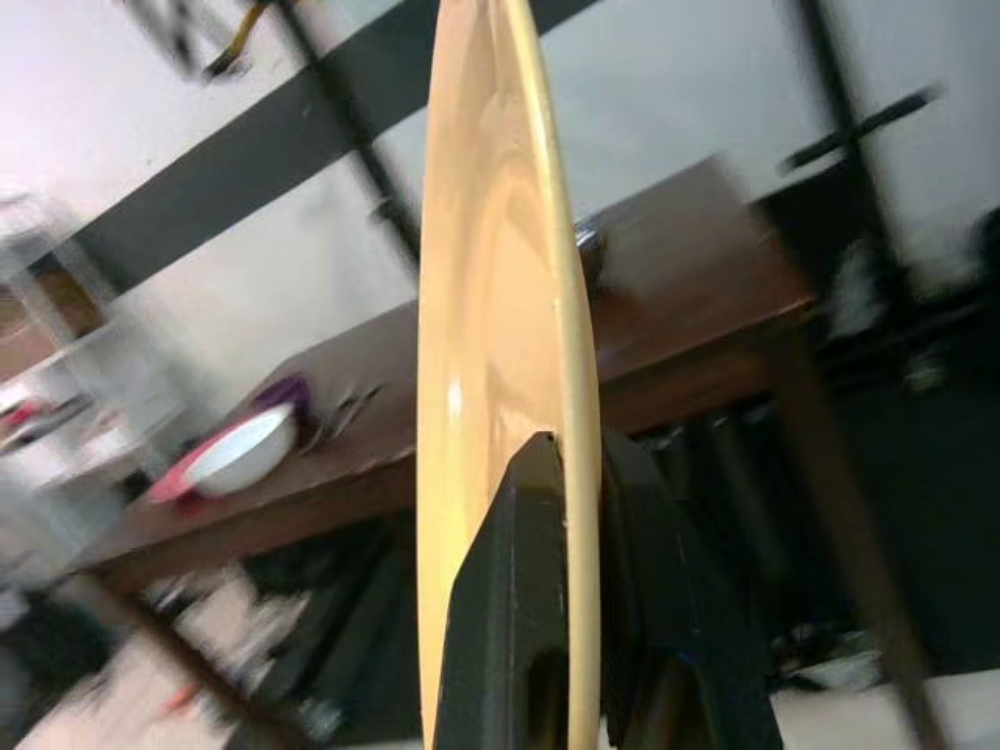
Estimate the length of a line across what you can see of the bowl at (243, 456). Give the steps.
Real span ≈ 15.7 cm
Endpoints: (197, 489), (294, 421)
Span in the image = √((294 - 197)² + (489 - 421)²) = 118 px
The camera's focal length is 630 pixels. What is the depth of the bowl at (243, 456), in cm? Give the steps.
Depth = focal length × real span / span in the image = 630 × 15.7 / 118 = 83.8 cm
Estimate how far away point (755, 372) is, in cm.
48.7
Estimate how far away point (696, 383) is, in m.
0.500
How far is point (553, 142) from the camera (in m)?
0.073
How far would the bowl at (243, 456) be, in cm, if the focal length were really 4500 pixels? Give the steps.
Depth = focal length × real span / span in the image = 4500 × 15.7 / 118 = 598.7 cm
